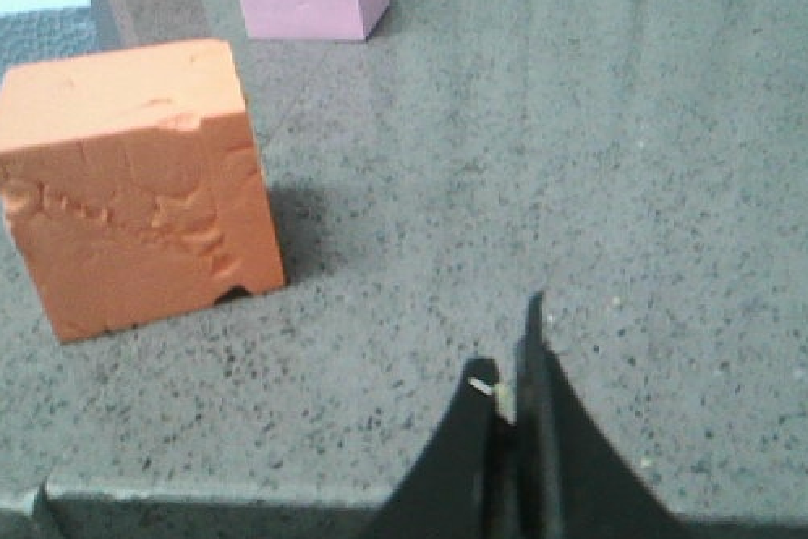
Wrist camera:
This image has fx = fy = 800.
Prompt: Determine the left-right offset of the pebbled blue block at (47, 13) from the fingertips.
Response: 16.7cm left.

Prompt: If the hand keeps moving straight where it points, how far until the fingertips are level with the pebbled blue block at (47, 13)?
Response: 19.6cm.

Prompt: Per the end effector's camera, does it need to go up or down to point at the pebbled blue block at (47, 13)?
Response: Up.

